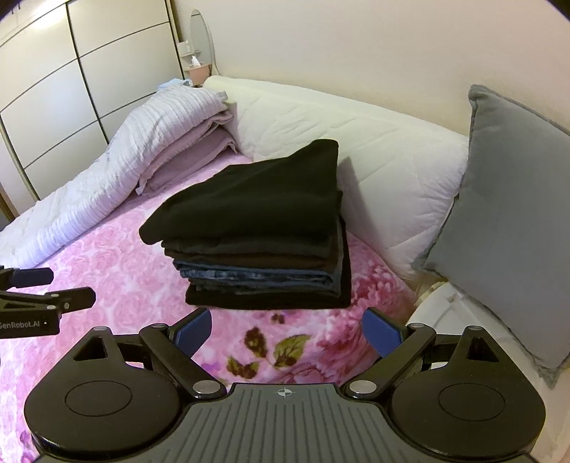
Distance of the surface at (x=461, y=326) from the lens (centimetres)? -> 41.1 centimetres.
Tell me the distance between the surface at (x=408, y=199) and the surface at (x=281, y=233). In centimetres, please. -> 26.6 centimetres.
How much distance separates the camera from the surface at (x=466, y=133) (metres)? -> 0.449 metres.
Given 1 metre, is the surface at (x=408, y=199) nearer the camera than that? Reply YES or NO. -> YES.
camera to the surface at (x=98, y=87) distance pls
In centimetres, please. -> 140.2 centimetres.
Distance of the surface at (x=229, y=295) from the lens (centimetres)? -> 53.5 centimetres.
